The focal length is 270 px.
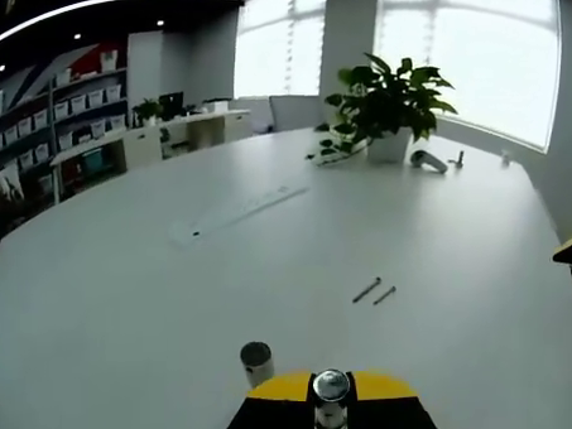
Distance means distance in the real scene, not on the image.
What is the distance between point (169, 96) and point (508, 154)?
3.683 m

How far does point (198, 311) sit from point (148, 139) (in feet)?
8.651

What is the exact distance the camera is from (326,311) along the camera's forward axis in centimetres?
25.4

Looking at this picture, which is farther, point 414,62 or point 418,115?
point 414,62

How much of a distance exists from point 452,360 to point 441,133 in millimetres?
2380

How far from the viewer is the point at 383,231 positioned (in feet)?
1.305

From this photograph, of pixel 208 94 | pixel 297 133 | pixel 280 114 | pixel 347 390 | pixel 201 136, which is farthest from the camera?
pixel 208 94

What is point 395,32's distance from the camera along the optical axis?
2.016 meters

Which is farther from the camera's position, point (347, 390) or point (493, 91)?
point (493, 91)

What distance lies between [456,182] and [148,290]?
31.41 inches

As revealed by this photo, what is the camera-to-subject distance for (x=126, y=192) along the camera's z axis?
607 millimetres

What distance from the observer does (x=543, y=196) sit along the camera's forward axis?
1.449 m

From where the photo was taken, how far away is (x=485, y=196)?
0.593 metres

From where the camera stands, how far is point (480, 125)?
177.1 centimetres

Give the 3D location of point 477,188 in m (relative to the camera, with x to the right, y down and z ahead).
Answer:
(0.562, -0.099, 0.645)

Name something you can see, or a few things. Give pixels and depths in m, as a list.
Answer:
- upright pin (331,386): 0.083 m

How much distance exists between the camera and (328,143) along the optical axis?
28.28 inches

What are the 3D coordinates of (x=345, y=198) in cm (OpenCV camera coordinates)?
(11.6, -3.2, 51.7)
